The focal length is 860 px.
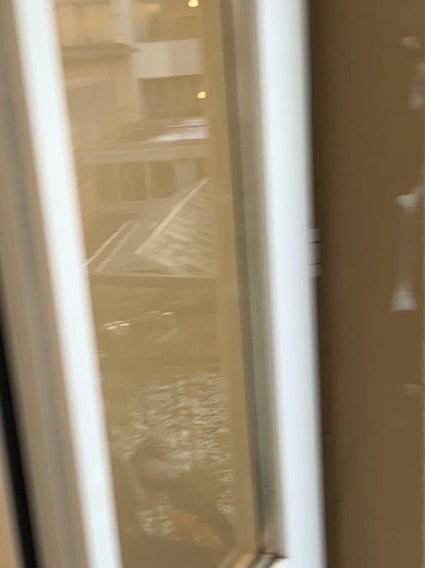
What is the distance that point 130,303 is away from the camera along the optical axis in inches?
57.4

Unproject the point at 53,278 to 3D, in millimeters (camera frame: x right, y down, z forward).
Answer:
(-121, -4, 651)

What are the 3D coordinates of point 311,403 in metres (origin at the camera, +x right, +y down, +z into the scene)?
(0.14, 0.16, 1.16)

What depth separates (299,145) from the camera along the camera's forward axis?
3.45 feet

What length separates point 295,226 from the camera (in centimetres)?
106

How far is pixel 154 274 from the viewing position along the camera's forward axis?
1.40m

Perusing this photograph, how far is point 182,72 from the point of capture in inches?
49.6

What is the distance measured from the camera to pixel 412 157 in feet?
3.52

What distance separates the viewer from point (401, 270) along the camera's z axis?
112 cm

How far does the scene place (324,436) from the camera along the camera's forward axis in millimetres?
1224

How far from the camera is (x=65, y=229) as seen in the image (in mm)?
649

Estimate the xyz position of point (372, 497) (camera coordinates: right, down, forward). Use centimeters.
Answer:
(23, 31, 123)

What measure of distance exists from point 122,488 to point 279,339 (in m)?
0.67
